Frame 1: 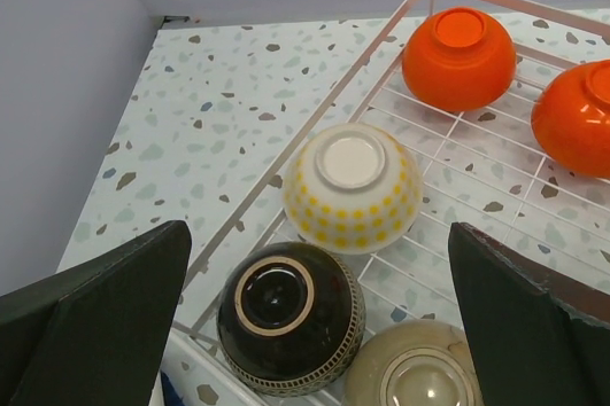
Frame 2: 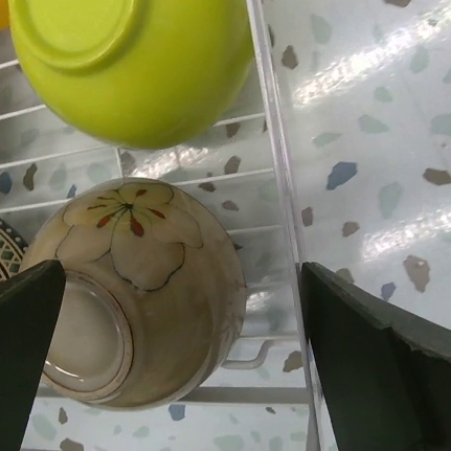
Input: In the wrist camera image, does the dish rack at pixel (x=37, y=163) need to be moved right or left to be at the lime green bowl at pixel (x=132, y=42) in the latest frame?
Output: Right
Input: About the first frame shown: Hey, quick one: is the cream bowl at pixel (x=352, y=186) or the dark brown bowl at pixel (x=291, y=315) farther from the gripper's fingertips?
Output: The cream bowl
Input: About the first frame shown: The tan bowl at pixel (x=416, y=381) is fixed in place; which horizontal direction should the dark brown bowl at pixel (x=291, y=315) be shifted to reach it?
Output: Right
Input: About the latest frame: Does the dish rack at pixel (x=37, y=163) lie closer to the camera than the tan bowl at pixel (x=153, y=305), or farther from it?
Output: Farther
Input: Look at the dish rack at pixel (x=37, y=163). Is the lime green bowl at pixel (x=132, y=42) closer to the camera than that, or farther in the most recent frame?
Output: Closer
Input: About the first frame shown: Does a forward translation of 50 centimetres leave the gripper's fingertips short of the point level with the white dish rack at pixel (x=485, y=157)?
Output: No
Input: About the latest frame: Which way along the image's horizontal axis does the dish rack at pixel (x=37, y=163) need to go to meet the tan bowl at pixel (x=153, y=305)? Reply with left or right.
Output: Right
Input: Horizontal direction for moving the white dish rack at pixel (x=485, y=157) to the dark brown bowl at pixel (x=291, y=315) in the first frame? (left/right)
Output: Left
